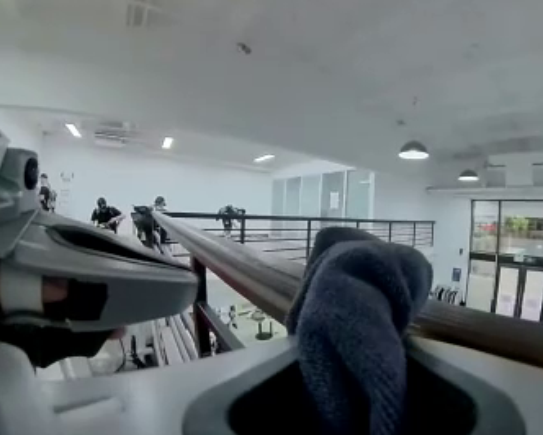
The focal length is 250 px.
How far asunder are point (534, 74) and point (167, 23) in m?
5.379

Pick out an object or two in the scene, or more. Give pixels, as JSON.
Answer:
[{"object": "nubby dark-blue terry cloth", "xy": [360, 309]}]

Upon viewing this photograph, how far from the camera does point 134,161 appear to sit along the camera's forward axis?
7857 millimetres

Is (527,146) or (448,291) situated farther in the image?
(448,291)

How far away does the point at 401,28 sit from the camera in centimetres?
246.9

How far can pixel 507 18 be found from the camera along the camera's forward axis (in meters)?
1.549

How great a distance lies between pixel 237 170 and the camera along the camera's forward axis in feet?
30.200

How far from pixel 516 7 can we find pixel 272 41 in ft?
10.667

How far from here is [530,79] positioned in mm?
2135

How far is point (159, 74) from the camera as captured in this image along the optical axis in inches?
123.87

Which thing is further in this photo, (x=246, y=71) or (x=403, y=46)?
(x=246, y=71)

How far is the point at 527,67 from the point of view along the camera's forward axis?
6.536 ft

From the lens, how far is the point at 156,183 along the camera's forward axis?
8108 millimetres

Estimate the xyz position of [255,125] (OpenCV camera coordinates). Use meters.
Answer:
(-0.291, -1.442, 3.919)

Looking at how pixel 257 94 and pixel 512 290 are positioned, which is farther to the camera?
pixel 512 290

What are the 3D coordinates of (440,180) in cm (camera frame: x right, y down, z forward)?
(521.4, -121.1, 649.7)

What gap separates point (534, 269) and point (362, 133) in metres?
6.173

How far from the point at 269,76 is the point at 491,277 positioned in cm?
784.8
